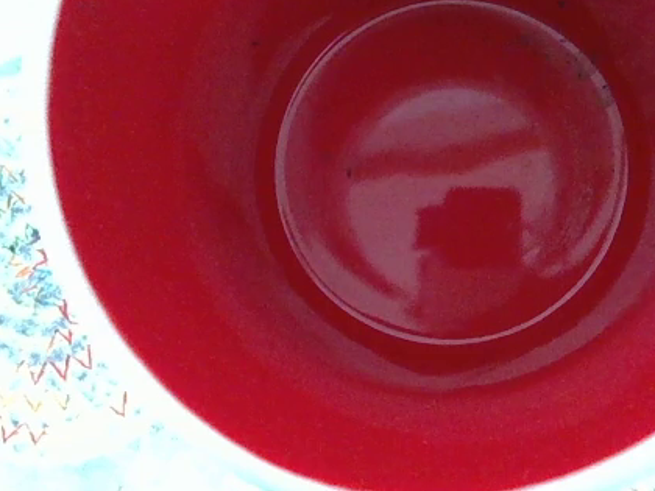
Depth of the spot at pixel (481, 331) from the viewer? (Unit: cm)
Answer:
12.3 cm
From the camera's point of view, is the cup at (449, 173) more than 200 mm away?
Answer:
No
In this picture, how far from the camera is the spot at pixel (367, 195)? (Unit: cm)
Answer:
13.1 cm
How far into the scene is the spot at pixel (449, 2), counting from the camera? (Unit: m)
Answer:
0.122 m
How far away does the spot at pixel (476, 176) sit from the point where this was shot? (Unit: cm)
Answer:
12.8 cm
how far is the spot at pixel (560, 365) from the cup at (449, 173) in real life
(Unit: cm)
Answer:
4.9 cm
